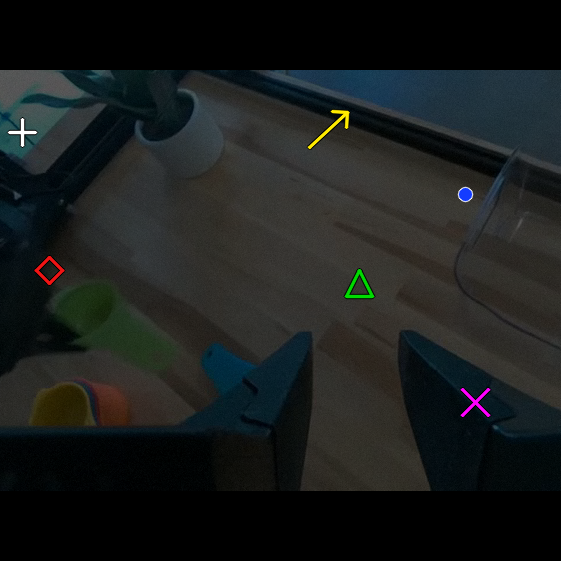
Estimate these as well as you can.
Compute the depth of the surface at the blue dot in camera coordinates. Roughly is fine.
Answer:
416 millimeters
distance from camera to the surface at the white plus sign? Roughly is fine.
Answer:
791 millimeters
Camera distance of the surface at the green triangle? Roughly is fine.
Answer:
422 millimeters
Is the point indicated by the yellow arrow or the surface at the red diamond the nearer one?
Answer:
The point indicated by the yellow arrow
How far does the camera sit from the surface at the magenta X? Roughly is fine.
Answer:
61 millimeters
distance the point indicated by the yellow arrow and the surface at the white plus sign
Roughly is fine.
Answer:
656 millimeters
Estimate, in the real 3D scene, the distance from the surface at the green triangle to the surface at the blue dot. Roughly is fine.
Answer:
161 millimeters
